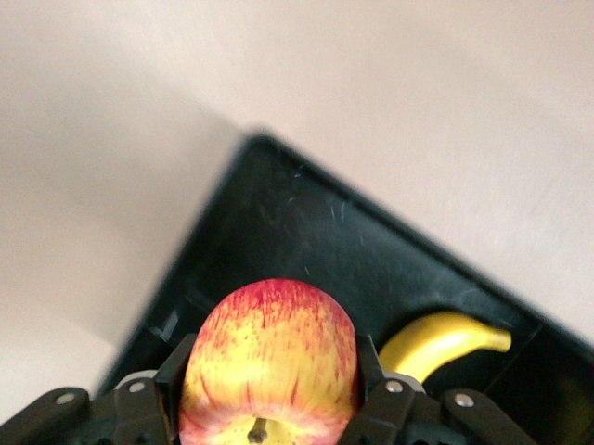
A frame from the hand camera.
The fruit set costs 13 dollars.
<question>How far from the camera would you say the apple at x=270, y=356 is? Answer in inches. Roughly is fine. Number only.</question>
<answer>5</answer>
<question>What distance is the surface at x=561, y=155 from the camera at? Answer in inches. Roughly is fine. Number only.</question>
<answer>12</answer>
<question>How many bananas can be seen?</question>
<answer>There is one banana.</answer>
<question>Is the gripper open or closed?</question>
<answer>partly open, around the apple</answer>
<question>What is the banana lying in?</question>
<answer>a black tray</answer>
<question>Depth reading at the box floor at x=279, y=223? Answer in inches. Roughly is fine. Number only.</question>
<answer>13</answer>
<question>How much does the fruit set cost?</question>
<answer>13 dollars</answer>
